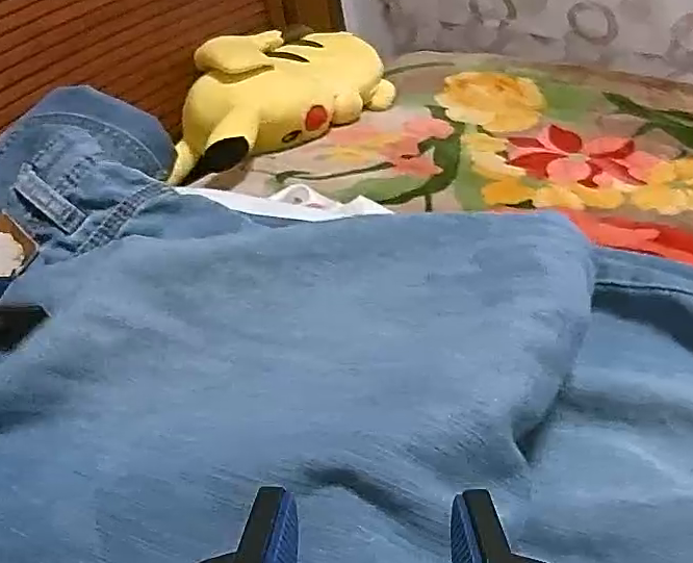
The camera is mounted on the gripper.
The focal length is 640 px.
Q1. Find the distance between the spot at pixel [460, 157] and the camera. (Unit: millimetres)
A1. Approximately 989 millimetres.

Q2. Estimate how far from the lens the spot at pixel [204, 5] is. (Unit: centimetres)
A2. Looks like 117.2 centimetres.

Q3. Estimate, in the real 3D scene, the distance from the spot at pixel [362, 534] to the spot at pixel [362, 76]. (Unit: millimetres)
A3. Estimated: 1102 millimetres.

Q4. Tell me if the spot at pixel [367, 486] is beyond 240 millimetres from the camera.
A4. no

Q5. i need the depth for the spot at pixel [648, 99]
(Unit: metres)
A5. Approximately 1.103 metres.

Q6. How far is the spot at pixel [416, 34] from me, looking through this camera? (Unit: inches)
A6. 78.6 inches or so.

